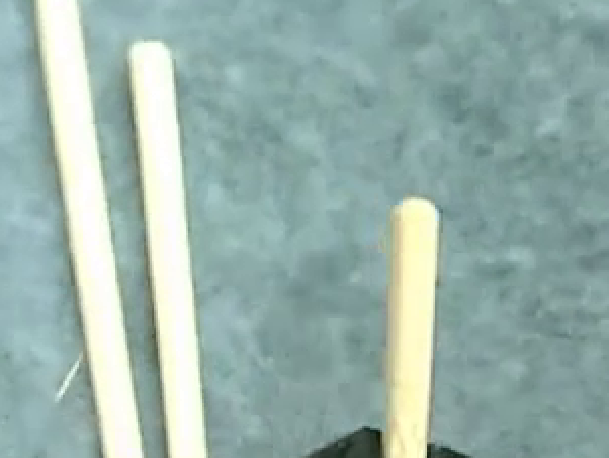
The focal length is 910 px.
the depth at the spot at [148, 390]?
Looking through the camera, the spot at [148, 390] is about 14.6cm away.

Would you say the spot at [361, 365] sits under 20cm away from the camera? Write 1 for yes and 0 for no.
1

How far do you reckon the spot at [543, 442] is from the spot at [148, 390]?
Straight-line distance, the spot at [543, 442] to the spot at [148, 390]: 6.3cm.

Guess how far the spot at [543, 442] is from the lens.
The spot at [543, 442] has a depth from the camera of 14.2cm.

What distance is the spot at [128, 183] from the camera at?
In this image, the depth of the spot at [128, 183] is roughly 14.1cm.

